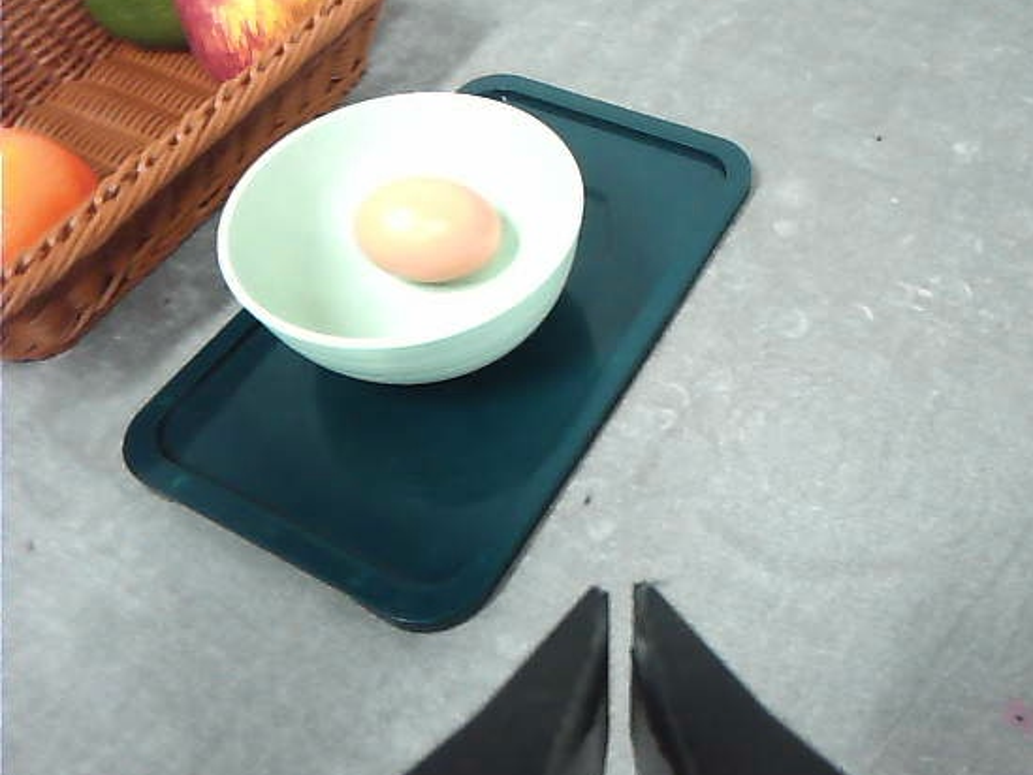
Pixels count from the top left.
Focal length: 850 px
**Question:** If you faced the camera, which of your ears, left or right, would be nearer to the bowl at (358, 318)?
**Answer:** right

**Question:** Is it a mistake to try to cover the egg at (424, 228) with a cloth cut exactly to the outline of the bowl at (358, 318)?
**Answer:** no

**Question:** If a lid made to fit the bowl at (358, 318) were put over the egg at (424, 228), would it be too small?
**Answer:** no

